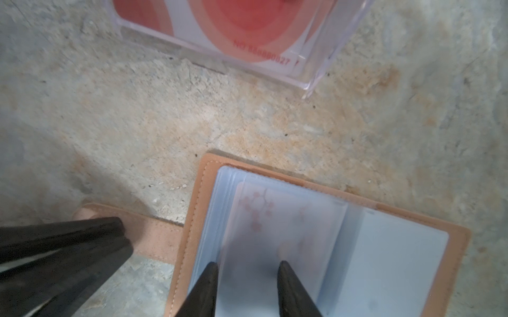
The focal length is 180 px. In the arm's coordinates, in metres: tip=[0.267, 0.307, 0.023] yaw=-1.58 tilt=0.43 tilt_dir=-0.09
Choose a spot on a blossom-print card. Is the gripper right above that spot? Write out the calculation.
Blossom-print card: at (274, 219)
Going straight down, the gripper lands at: (247, 270)
Offset right in the picture ~ 0.015 m
Offset up in the picture ~ 0.026 m
Picture right, in the arm's axes = (cos(yaw), sin(yaw)) = (cos(-1.58), sin(-1.58)) = (-0.009, -1.000)
Picture up, in the arm's axes = (-sin(yaw), cos(yaw)) = (1.000, -0.009)
Move = offset right * picture right + offset up * picture up = 0.015 * (-0.009, -1.000) + 0.026 * (1.000, -0.009) = (0.026, -0.015) m
New position = tip + move = (0.267, 0.307) + (0.026, -0.015) = (0.293, 0.292) m
Length of the move = sqrt(0.026**2 + (-0.015)**2) = 0.030 m
Lined up (within 0.02 m)? 0.030 >= 0.02, so no
